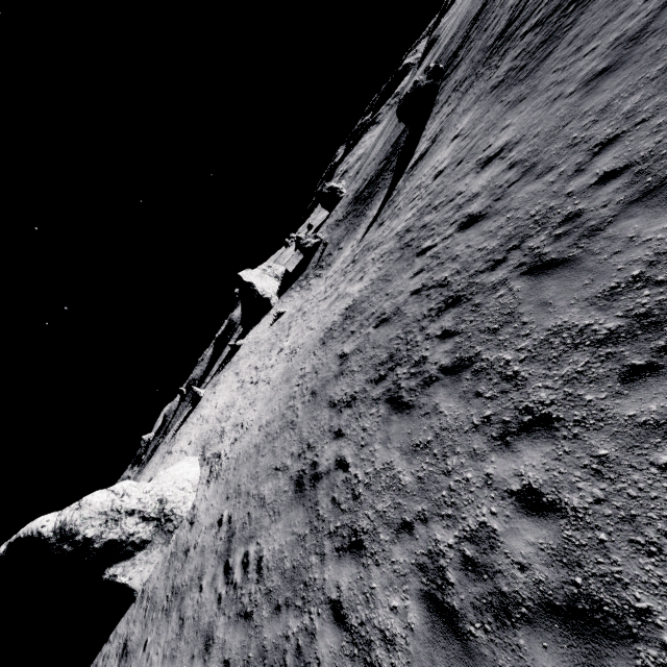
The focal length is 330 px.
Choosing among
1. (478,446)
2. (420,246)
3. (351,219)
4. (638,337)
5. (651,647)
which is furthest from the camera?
(351,219)

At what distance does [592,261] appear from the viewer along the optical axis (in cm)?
539

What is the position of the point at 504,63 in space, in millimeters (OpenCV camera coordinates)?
(8402, -13254, 16344)

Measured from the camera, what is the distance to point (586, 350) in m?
4.68

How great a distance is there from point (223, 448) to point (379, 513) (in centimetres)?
1579

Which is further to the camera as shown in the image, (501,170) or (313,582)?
(501,170)

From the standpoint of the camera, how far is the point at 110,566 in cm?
1511

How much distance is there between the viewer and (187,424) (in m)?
36.2

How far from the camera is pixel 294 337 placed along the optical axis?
26047mm

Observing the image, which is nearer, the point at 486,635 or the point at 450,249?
the point at 486,635

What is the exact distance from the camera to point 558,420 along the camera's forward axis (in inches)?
177

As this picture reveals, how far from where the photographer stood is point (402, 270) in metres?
12.8

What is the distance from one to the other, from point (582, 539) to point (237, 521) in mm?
11300

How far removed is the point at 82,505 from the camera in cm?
1560

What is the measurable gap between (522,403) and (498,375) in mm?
768

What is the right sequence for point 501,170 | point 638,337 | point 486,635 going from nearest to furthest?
point 486,635 → point 638,337 → point 501,170

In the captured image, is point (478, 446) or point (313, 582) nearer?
point (478, 446)

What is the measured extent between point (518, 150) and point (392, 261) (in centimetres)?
618

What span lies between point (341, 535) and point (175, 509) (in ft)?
46.0

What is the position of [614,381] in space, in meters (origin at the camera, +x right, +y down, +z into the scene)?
(3.50, 0.60, 4.16)

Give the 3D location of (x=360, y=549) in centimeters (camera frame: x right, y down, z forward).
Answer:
(50, 409, 630)

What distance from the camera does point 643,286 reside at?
176 inches

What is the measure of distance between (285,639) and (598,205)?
10.1 meters
